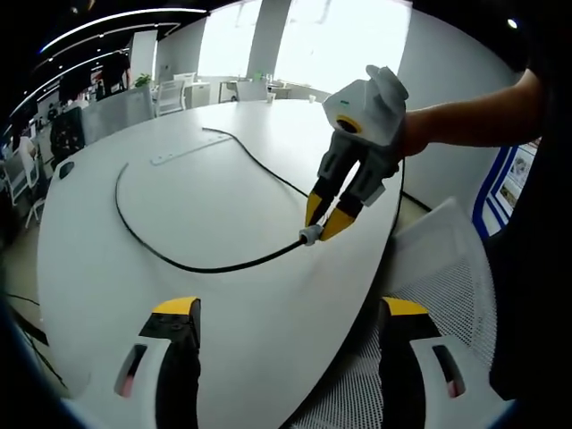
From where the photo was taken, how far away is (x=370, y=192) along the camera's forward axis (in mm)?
190

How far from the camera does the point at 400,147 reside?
7.17 inches

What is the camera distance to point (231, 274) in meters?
0.251

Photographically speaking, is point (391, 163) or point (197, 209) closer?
point (391, 163)

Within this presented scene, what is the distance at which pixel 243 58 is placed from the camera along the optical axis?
8.853ft

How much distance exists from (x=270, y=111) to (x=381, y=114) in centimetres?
109.2

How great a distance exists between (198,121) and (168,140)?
0.868 ft

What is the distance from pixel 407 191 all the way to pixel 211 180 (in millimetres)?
2495

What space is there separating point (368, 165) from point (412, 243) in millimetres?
247

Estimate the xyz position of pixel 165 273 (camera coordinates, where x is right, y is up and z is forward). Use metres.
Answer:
(-0.180, -0.083, 0.224)

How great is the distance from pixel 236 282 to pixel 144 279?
0.472ft

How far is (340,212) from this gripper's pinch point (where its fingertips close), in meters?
0.126

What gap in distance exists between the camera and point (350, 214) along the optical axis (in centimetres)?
20.4

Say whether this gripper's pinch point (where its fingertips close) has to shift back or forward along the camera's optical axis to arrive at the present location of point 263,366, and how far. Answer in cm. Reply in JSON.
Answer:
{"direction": "forward", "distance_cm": 5.0}

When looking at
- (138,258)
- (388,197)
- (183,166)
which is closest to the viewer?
(138,258)

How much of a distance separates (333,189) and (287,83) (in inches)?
120.75

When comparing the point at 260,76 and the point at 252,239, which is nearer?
the point at 252,239

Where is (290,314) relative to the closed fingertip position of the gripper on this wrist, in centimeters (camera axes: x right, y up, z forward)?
(-0.1, -7.0, 10.9)

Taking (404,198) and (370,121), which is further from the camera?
(404,198)

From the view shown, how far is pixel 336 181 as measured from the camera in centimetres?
22.6

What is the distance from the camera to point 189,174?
0.407m

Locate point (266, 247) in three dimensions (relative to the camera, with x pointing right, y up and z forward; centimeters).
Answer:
(-3.6, -5.0, 30.0)

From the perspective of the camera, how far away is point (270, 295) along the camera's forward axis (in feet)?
0.787

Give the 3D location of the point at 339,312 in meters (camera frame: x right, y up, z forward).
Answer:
(0.070, -0.136, 0.236)

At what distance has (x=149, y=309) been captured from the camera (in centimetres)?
17.7

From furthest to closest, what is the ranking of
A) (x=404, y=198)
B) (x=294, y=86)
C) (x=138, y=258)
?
(x=294, y=86), (x=404, y=198), (x=138, y=258)

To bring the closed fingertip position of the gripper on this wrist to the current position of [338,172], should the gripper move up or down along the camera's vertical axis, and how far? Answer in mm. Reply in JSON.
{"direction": "up", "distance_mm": 112}
